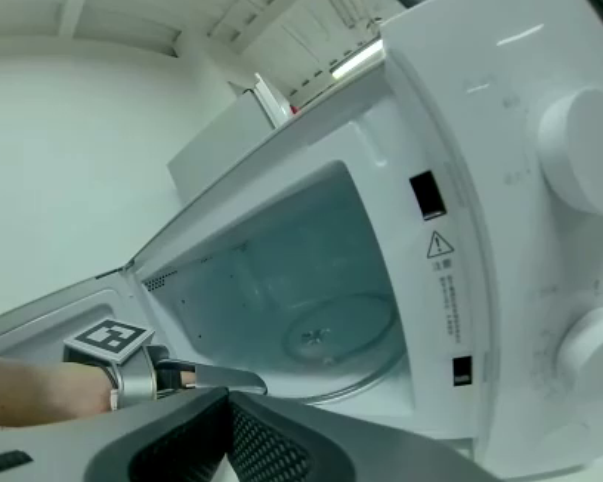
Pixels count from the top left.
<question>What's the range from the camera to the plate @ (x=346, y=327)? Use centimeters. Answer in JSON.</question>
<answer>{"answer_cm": 32.6}</answer>
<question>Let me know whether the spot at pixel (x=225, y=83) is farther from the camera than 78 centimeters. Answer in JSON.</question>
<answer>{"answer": true}</answer>
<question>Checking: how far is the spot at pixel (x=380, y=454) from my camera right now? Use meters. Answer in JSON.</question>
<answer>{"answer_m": 0.050}</answer>
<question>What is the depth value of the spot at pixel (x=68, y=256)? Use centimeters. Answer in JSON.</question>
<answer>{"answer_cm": 52.2}</answer>
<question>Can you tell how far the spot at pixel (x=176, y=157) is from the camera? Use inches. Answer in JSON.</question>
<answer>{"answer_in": 36.6}</answer>
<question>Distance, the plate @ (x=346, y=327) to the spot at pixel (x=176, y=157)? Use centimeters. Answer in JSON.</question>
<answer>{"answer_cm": 102.6}</answer>
